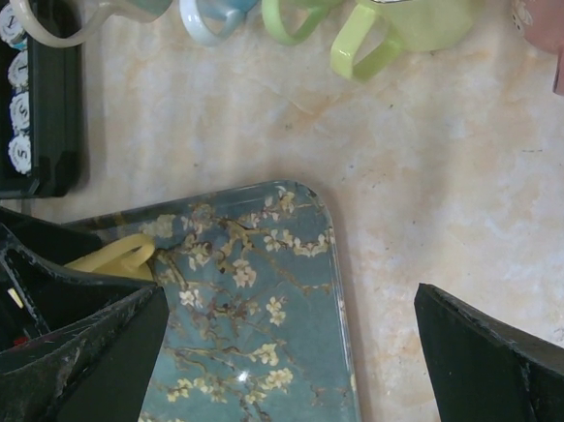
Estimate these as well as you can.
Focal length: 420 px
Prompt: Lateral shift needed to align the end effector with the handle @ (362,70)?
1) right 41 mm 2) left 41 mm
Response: 1

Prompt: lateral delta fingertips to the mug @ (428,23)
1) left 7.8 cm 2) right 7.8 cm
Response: 2

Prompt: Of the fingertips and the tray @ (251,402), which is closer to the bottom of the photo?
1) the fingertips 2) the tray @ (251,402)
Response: 2

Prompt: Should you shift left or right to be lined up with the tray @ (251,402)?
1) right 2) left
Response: 2

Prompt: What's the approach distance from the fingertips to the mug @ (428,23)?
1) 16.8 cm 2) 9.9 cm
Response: 1

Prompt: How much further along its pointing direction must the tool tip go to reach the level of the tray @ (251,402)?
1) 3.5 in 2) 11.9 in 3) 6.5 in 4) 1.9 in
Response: 4

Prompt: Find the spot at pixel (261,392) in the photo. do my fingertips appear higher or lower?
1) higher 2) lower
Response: 1

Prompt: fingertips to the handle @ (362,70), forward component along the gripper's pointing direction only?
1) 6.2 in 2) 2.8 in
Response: 1

